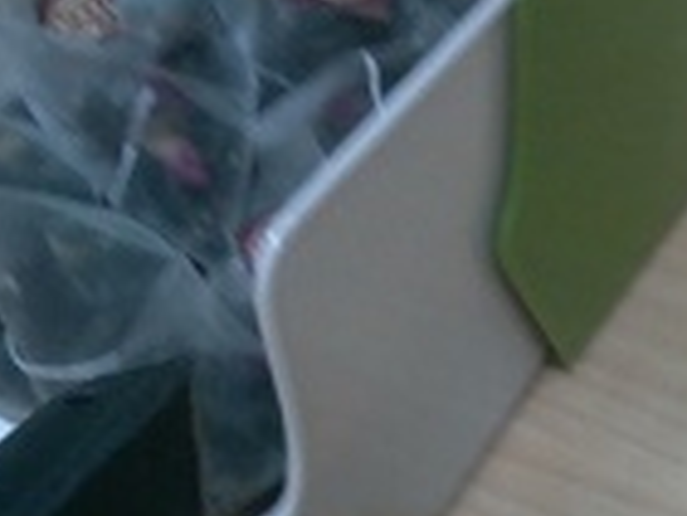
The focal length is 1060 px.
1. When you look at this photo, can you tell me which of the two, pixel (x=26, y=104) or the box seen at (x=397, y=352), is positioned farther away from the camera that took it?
pixel (x=26, y=104)
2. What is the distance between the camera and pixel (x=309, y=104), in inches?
7.7
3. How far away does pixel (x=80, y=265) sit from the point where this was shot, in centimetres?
19.8
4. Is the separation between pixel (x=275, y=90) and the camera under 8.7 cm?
No.
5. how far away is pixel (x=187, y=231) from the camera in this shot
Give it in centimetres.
20.5
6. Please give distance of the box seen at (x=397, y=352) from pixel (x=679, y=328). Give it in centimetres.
11.4
